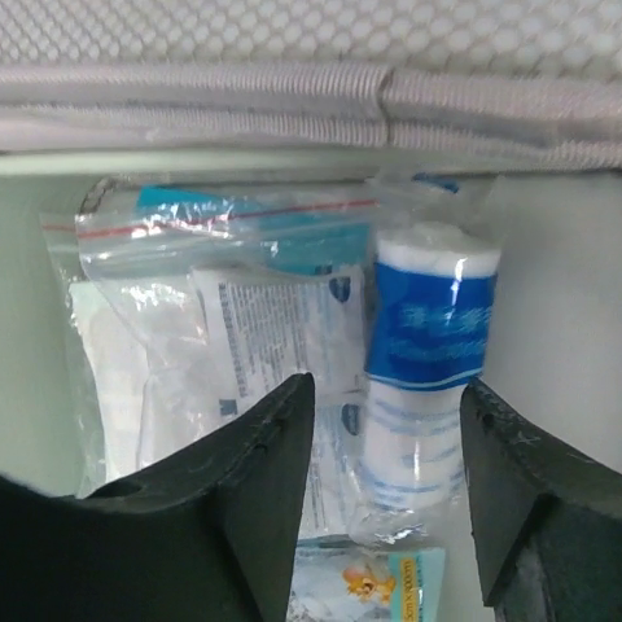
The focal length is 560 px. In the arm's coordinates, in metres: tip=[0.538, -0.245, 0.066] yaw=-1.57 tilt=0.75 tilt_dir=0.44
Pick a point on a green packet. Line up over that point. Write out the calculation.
Green packet: pixel (357, 583)
Going straight down, the gripper lands at: (391, 381)
Offset right in the picture ≈ -0.021 m
Offset up in the picture ≈ -0.084 m
Picture right, in the arm's axes = (cos(yaw), sin(yaw)) = (cos(-1.57), sin(-1.57)) = (0.001, -1.000)
Picture up, in the arm's axes = (-sin(yaw), cos(yaw)) = (1.000, 0.001)
Move = offset right × picture right + offset up × picture up = -0.021 × (0.001, -1.000) + (-0.084) × (1.000, 0.001) = (-0.084, 0.021) m
Target = tip + move = (0.538, -0.245) + (-0.084, 0.021) = (0.454, -0.224) m
Distance to move = √((-0.084)² + 0.021²) = 0.087 m
Already lined up (within 0.02 m)? 0.087 ≥ 0.02, so no
